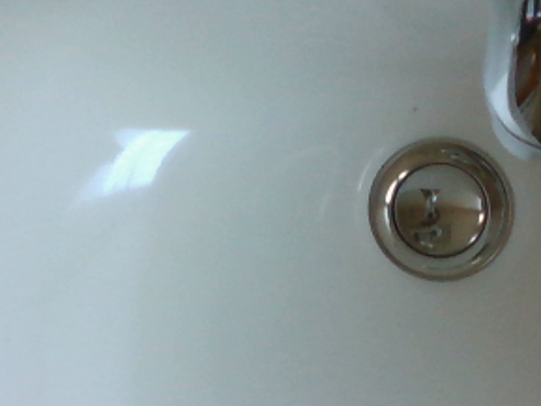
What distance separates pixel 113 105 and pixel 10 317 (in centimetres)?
6.5

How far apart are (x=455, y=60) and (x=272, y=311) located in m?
0.086

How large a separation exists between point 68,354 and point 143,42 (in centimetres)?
8.9

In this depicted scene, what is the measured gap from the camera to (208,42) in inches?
12.49

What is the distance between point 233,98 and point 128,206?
0.042 meters

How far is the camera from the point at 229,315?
310mm

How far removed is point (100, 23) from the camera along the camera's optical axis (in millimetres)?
318

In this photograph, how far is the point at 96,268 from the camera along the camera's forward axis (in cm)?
31.1

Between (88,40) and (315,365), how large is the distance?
0.359ft

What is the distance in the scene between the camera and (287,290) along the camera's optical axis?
1.019 ft

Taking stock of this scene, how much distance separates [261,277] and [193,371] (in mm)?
32

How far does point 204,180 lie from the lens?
0.314m

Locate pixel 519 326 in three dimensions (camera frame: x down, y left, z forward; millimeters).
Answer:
(34, -68, 310)

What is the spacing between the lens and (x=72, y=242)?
31.2 cm

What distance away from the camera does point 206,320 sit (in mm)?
310

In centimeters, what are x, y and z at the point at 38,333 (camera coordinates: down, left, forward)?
(3.6, 6.4, 30.9)

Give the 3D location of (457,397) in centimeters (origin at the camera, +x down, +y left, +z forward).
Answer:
(5.3, -5.1, 30.7)

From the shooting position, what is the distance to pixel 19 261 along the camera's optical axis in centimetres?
31.1
